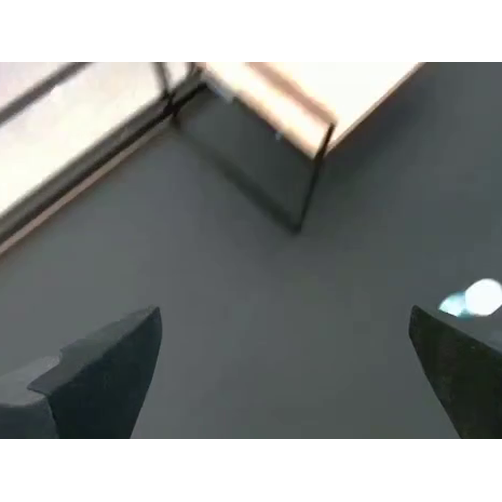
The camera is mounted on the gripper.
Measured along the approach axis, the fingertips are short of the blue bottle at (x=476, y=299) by 17.5cm.
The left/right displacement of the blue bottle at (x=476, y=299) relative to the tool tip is 18.4cm to the right.
